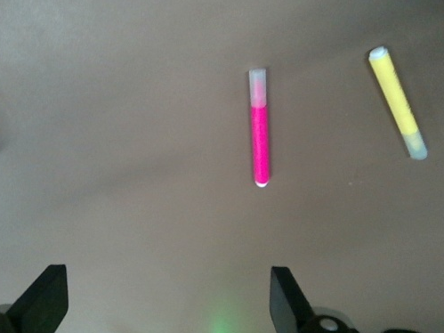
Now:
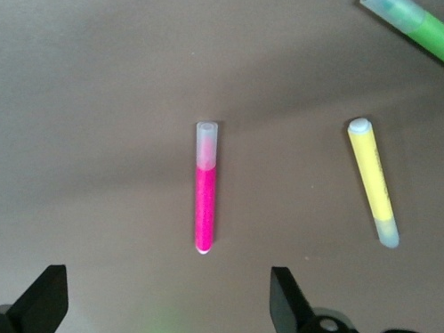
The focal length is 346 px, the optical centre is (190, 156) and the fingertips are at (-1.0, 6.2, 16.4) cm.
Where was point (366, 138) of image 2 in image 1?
[384, 62]
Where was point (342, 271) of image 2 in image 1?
[382, 190]
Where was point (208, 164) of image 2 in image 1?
[260, 103]
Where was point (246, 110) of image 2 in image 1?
[286, 55]
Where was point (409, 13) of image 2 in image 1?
out of view
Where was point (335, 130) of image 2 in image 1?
[359, 61]
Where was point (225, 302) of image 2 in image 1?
[285, 235]
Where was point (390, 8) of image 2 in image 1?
out of view
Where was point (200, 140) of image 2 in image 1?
[252, 83]
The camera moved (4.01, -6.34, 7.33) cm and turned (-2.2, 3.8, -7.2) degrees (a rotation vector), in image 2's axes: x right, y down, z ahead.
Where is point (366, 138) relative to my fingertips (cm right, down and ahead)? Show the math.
Match in image 1: (384, 62)
Lens distortion: small
Corrected for the turn = (384, 62) rotated by (2.2, -3.8, 7.2) degrees = (367, 74)
Disparity in y = 74 - 138 = -64 px
Pixels from centre = 74 - 156 = -82 px
Depth = (focal length · move down - pixels from centre · move ahead) / disparity = (346 · (-6.34) - (-82) · 7.33) / (-64) = (-2193.64 - (-601.06)) / (-64) = -1592.58 / (-64) = 24.9 cm
Right of the camera = (x - centre x) · depth / focal length = (366 - 190) · 24.9 / 346 = 12.7 cm
Down from the camera = (y - centre y) · depth / focal length = (138 - 156) · 24.9 / 346 = -1.3 cm
Offset = (right, down, depth) - fingertips = (12.7, -1.3, 24.9) - (-1.0, 6.2, 16.4) = (13.7, -7.5, 8.5) cm
Would closing now pinch that exact spot? no
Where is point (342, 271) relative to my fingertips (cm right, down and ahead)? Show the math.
Match in image 1: (382, 190)
Lens distortion: small
Corrected for the turn = (382, 190) rotated by (2.2, -3.8, 7.2) degrees = (348, 197)
Disparity in y = 197 - 271 = -74 px
Pixels from centre = 197 - 156 = 41 px
Depth = (focal length · move down - pixels from centre · move ahead) / disparity = (346 · (-6.34) - 41 · 7.33) / (-74) = (-2193.64 - 300.53) / (-74) = -2494.17 / (-74) = 33.7 cm
Right of the camera = (x - centre x) · depth / focal length = (342 - 190) · 33.7 / 346 = 14.8 cm
Down from the camera = (y - centre y) · depth / focal length = (271 - 156) · 33.7 / 346 = 11.2 cm
Offset = (right, down, depth) - fingertips = (14.8, 11.2, 33.7) - (-1.0, 6.2, 16.4) = (15.8, 5.0, 17.3) cm
Would closing now pinch that exact spot? no
